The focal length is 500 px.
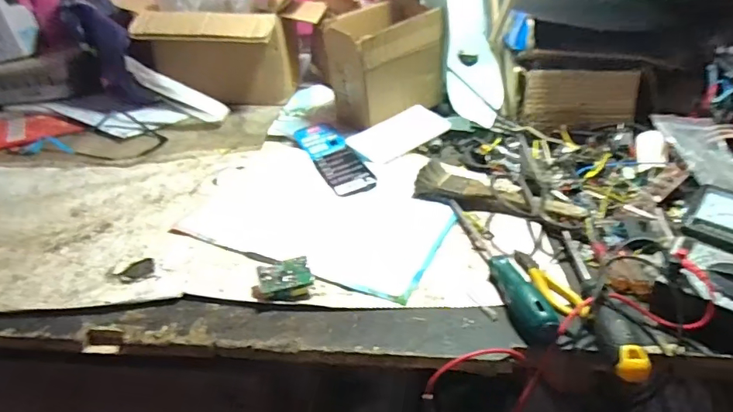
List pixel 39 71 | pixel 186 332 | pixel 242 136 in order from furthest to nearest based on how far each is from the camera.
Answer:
1. pixel 39 71
2. pixel 242 136
3. pixel 186 332

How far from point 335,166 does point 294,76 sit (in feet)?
0.845

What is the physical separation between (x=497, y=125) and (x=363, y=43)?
8.78 inches

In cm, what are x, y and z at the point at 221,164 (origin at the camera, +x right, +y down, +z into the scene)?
(-19.7, -5.6, 68.6)

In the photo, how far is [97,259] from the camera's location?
516 mm

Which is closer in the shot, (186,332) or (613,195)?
(186,332)

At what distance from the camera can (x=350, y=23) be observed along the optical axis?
2.242ft

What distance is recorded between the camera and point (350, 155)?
0.668 meters

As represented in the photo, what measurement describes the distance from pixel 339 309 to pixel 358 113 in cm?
34.9

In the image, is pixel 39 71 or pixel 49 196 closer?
pixel 49 196

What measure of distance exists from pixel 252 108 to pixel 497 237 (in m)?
0.455

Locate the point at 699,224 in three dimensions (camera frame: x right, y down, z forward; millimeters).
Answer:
(304, 17, 461)

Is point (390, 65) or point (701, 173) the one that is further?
point (390, 65)

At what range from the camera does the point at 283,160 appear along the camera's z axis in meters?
0.681

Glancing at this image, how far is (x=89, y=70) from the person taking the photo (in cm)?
84.6

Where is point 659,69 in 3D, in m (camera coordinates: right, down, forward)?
(0.382, -0.178, 0.658)

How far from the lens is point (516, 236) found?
534 mm

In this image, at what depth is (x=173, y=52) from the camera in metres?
0.726

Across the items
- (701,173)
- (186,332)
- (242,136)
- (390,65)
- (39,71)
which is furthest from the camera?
(39,71)

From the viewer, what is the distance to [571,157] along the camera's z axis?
62.2 centimetres

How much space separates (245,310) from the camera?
1.501 feet

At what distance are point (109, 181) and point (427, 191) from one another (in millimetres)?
406

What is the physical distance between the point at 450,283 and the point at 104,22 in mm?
649
